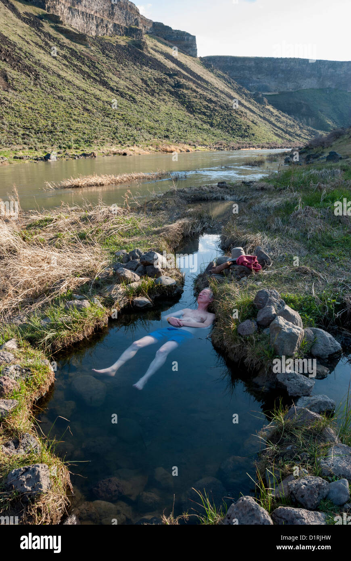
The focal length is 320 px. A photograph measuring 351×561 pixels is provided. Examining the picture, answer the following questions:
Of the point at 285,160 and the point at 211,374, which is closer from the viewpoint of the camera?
the point at 211,374

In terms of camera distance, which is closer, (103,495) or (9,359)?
(103,495)

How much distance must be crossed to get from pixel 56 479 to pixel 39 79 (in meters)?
54.2

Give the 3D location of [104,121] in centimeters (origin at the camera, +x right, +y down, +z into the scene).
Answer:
(-973, -2187, 4347)

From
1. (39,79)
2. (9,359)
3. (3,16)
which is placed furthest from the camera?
(3,16)

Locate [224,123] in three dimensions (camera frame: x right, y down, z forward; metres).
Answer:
(9.67, -31.19, 62.94)

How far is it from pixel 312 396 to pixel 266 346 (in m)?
1.07

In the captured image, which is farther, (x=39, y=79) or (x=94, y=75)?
(x=94, y=75)

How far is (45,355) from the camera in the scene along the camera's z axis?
4.98 metres

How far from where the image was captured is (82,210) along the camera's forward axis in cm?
1145

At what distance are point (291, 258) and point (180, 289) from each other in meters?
2.78

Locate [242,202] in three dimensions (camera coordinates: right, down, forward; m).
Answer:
(3.02, -3.51, 14.30)

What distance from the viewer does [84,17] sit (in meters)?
73.1

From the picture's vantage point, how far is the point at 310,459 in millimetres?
2924

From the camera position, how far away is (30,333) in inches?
205

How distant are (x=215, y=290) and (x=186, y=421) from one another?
3.05 m

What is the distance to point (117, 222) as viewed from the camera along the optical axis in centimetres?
1021

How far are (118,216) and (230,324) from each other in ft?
21.8

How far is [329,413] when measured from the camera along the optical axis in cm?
358

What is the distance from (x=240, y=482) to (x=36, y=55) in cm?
6366

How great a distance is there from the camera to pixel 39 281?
21.1 ft

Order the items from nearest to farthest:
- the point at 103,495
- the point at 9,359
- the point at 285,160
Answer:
1. the point at 103,495
2. the point at 9,359
3. the point at 285,160
